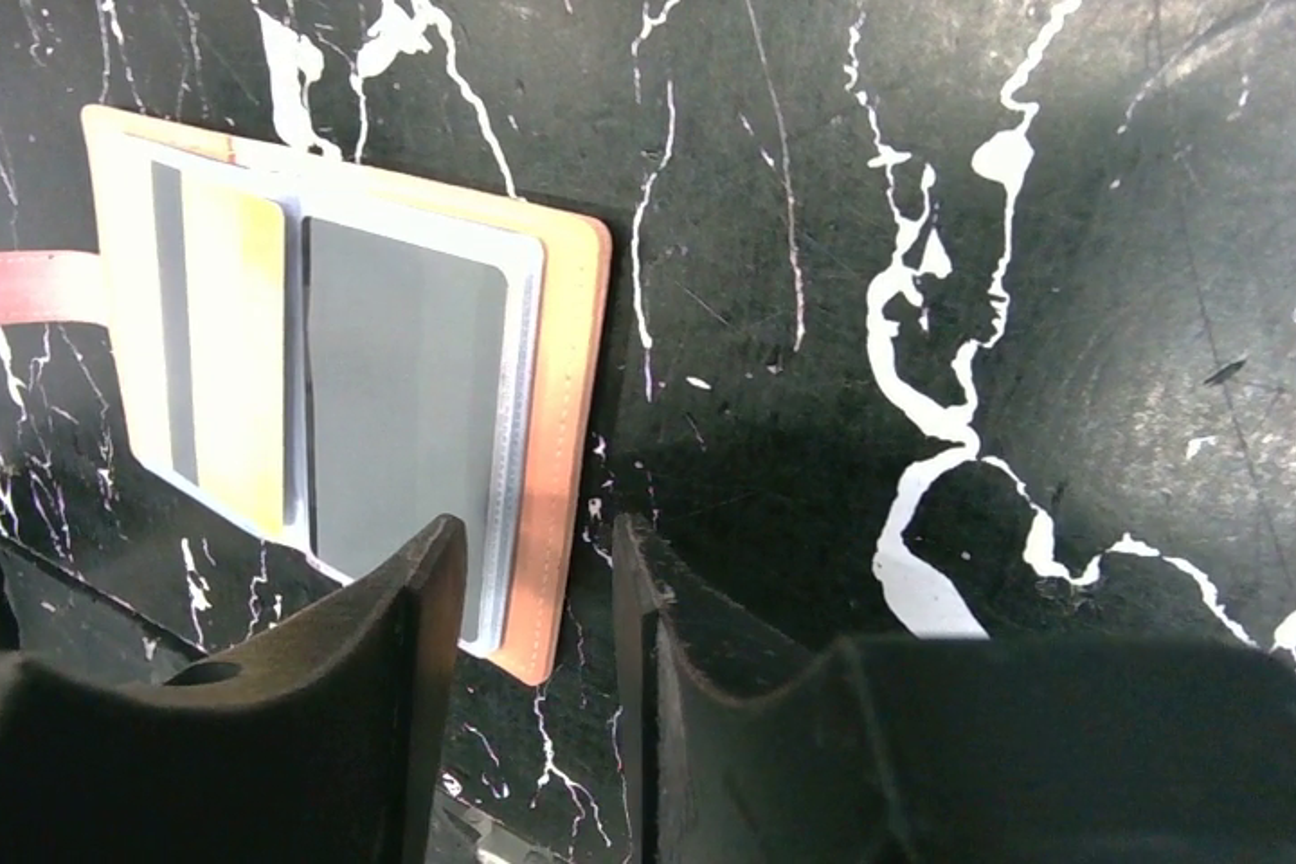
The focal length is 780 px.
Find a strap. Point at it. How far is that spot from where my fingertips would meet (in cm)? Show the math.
Where the fingertips would meet: at (534, 532), depth ≈ 14.9 cm
Strap: at (47, 296), depth ≈ 23.7 cm
Ahead = object depth − fingertip depth = 23.7 − 14.9 = 8.8 cm
Right of the fingertips ≈ -15.4 cm
Down from the fingertips ≈ -6.2 cm
Total distance = √(ahead² + right² + down²) = √(8.8² + (-15.4)² + (-6.2)²) = 18.8 cm
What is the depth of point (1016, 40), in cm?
10.1
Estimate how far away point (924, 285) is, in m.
0.12
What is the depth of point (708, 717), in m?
0.06
